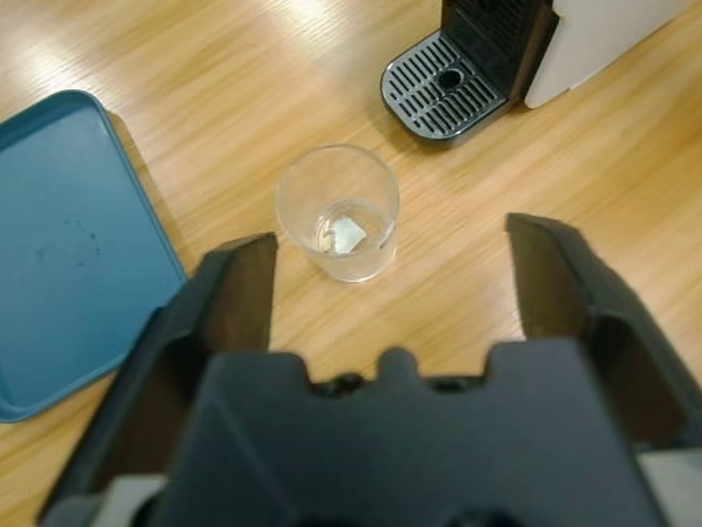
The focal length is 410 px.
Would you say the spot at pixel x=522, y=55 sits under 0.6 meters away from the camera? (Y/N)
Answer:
Y
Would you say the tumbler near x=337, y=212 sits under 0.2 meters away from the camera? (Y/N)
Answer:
N
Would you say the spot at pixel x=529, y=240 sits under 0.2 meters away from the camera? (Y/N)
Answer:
Y
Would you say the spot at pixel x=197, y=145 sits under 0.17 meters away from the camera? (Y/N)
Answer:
N
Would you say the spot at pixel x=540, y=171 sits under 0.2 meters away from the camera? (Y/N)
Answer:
N
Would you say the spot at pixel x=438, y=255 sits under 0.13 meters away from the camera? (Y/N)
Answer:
N
